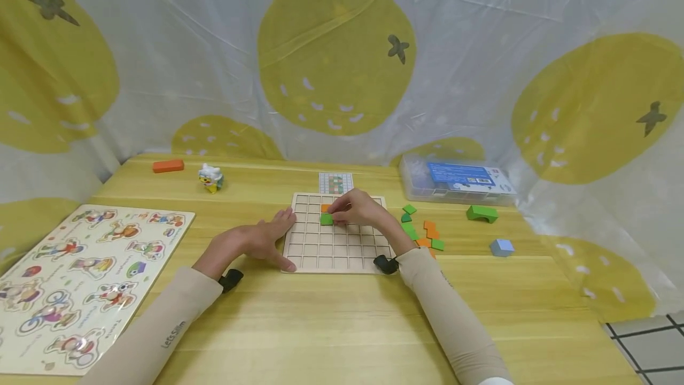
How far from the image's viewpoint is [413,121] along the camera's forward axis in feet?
2.068

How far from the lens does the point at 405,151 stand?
702 millimetres

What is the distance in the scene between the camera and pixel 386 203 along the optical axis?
624 millimetres

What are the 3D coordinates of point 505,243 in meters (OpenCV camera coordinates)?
(0.335, 0.121, 0.540)

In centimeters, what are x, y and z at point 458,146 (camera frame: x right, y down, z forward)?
(30.0, -14.1, 69.3)

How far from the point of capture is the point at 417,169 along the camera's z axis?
0.684 meters

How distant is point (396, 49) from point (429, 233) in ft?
1.432

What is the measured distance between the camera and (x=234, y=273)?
431 millimetres

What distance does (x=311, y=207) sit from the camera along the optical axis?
58.6 centimetres

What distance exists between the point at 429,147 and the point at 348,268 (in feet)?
1.396

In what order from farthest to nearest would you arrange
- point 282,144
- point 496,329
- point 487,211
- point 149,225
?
point 282,144
point 487,211
point 149,225
point 496,329

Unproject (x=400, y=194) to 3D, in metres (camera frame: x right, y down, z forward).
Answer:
(0.134, 0.004, 0.655)

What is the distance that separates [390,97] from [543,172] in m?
0.427

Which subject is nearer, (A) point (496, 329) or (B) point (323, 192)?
(A) point (496, 329)

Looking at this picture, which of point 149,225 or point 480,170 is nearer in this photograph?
point 149,225

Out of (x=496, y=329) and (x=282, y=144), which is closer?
(x=496, y=329)

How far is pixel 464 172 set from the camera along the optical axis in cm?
68.4

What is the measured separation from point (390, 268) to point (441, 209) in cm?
24.8

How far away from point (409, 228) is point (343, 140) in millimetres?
298

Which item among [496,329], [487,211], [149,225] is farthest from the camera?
[487,211]

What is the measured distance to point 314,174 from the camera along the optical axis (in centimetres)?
68.1

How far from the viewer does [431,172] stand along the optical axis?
26.19 inches

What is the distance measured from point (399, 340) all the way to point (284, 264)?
23.8cm
